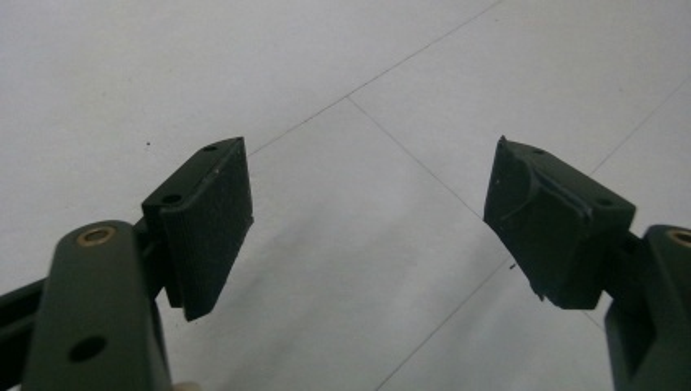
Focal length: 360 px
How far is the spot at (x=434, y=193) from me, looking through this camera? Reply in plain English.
Its depth is about 13.7 centimeters.
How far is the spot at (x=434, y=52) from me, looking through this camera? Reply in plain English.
Its depth is about 17.5 centimeters.
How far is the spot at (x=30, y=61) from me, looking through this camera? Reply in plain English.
Its depth is about 16.3 centimeters.
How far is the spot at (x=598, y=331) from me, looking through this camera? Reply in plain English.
Its depth is about 11.4 centimeters.
